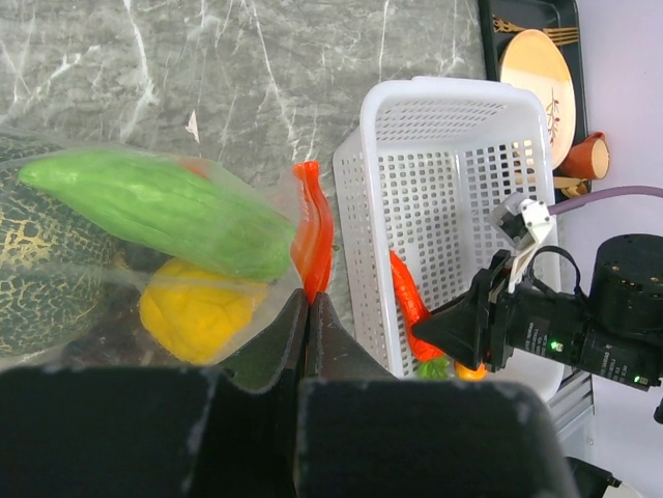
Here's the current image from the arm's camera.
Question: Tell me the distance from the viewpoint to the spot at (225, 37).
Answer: 35.3 cm or so.

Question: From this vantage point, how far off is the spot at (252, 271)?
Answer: I'd estimate 23.0 cm.

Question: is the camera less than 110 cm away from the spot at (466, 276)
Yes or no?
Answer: yes

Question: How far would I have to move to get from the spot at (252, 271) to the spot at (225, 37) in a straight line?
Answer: Best guess: 23.8 cm.

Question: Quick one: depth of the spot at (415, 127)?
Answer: Its depth is about 41.8 cm.

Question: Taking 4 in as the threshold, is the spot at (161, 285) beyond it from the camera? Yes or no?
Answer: yes

